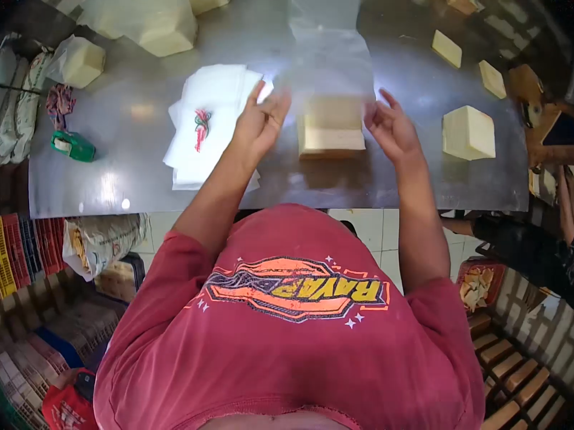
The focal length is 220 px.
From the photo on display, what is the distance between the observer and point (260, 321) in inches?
6.70

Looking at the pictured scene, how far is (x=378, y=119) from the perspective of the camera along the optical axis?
358mm

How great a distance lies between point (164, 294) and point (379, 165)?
0.511 m

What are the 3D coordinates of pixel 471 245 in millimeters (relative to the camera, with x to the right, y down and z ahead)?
(1439, 224, 1260)

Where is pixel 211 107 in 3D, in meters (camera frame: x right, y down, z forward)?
(-0.180, -0.261, 0.465)

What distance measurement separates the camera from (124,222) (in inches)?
41.04

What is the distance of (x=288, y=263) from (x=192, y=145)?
0.389m

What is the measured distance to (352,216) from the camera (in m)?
1.293

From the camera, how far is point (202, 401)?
0.340ft

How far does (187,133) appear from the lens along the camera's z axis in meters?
0.471

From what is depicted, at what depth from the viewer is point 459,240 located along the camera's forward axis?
1300mm

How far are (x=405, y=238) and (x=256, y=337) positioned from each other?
0.293 m

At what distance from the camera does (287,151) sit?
0.475 m

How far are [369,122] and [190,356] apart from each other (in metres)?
0.428

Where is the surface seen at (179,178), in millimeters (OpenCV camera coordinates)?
(-255, -89, 477)

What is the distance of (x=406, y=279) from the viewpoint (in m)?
0.327
